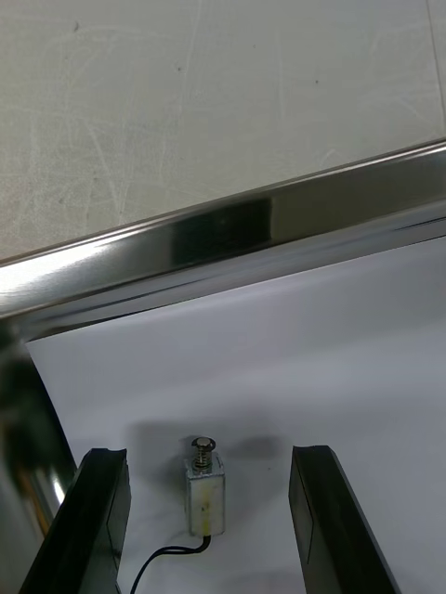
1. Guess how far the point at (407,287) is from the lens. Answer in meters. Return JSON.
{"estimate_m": 0.104}
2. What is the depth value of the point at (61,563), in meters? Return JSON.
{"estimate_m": 0.068}
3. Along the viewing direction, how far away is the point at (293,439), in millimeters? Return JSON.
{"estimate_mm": 112}
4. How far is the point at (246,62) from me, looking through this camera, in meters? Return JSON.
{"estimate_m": 0.097}
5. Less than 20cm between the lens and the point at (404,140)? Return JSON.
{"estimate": true}
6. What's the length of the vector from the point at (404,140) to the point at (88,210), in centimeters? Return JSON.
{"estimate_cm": 9.0}
